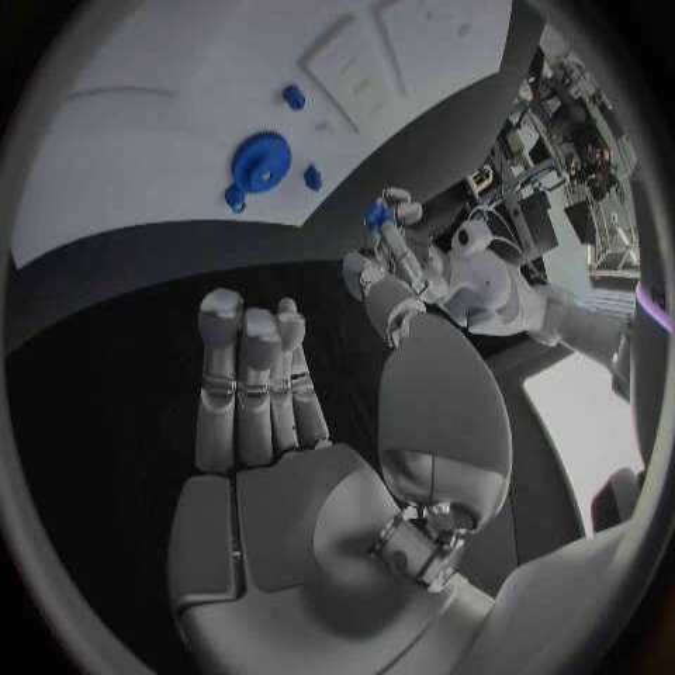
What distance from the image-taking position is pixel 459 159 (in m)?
0.334

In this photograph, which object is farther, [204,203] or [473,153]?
[473,153]

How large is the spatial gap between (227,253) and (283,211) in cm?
11.0

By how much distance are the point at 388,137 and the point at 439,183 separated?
37.1 centimetres

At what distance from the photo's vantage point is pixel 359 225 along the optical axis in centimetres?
50.1

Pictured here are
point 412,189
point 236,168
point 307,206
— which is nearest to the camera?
point 236,168

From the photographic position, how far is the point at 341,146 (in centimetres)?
19.0

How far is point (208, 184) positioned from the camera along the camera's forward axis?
0.457 ft

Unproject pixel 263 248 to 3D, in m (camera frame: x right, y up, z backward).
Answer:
(-0.130, 0.137, -0.337)

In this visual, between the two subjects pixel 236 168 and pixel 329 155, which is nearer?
pixel 236 168

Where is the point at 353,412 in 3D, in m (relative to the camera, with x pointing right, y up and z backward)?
(0.132, -0.358, -1.081)

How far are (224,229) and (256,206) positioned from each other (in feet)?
0.178

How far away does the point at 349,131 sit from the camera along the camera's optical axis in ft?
0.558

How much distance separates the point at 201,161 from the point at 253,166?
48mm

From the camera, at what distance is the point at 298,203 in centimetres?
26.0

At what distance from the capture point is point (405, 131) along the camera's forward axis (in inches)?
8.14

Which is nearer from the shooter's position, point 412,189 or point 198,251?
point 198,251

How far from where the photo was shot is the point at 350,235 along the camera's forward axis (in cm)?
54.2

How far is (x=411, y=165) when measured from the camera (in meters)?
0.303

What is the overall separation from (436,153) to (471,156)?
181 mm

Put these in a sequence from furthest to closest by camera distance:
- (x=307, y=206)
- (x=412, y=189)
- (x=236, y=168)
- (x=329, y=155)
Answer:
(x=412, y=189)
(x=307, y=206)
(x=329, y=155)
(x=236, y=168)

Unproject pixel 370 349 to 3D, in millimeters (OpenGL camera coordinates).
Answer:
(325, -83, -1550)

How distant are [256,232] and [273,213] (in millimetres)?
47
